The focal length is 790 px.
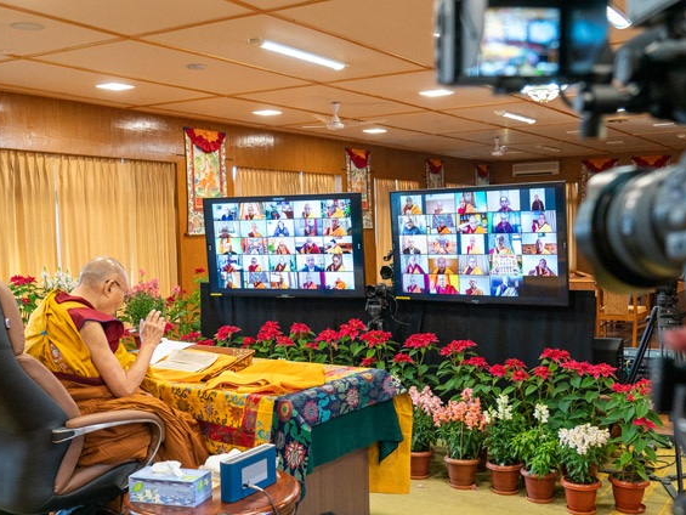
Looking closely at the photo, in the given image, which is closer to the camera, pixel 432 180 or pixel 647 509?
pixel 647 509

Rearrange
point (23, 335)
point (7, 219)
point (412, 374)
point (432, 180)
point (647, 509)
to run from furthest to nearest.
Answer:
point (432, 180)
point (7, 219)
point (412, 374)
point (647, 509)
point (23, 335)

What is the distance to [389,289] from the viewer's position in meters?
4.68

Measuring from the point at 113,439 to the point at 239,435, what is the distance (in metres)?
0.46

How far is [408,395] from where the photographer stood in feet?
11.6

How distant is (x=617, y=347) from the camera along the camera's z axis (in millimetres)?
4202

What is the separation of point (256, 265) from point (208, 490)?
2.80 metres

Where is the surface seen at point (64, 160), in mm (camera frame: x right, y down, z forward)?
(-2533, -879, 7129)

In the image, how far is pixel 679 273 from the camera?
101cm

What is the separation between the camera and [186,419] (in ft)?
9.97

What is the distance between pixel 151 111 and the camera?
25.7 feet

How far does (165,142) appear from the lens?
26.7ft

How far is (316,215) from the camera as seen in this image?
4.79 meters

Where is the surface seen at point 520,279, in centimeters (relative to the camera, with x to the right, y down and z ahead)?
(91, 12, 409)

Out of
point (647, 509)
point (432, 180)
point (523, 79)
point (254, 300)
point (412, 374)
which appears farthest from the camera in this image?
point (432, 180)

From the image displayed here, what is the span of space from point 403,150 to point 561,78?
11.4m

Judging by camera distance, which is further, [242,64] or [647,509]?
[242,64]

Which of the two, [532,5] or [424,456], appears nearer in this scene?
[532,5]

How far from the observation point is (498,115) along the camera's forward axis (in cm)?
882

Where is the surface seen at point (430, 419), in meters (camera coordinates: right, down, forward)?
(0.46, 0.86, 4.20)

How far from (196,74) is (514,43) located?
5.30 meters

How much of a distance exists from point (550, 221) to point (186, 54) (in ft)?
9.18

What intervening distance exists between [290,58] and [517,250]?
2378mm
